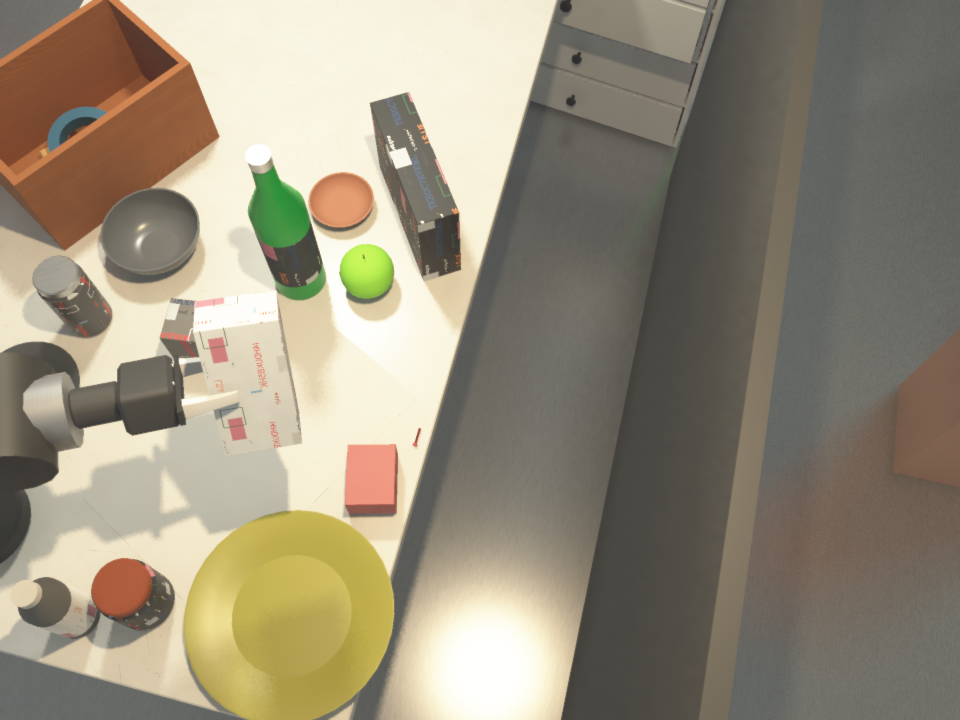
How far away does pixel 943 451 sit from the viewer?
2.085 m

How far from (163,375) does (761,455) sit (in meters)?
0.607

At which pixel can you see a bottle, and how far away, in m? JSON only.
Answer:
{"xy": [55, 607], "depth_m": 1.086}

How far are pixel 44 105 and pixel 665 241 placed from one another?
1.332 metres

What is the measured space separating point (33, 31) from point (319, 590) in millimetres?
2356

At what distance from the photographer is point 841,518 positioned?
221.1 cm

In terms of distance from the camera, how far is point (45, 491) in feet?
4.158

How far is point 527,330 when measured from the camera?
7.916 feet

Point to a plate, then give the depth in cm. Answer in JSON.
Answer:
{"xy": [289, 616], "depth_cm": 119.5}

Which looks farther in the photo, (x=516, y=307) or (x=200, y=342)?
(x=516, y=307)

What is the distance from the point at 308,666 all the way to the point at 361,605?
0.097m

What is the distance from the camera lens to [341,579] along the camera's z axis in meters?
1.215

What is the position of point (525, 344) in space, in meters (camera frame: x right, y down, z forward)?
(0.116, -0.040, 2.396)

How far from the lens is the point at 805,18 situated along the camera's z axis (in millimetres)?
937

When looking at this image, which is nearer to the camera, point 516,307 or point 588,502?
point 588,502

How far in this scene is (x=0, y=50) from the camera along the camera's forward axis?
2792 mm

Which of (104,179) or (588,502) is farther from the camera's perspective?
(588,502)

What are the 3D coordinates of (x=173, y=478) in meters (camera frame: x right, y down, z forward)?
(-0.416, 0.161, 1.275)

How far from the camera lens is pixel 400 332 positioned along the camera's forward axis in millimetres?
1367
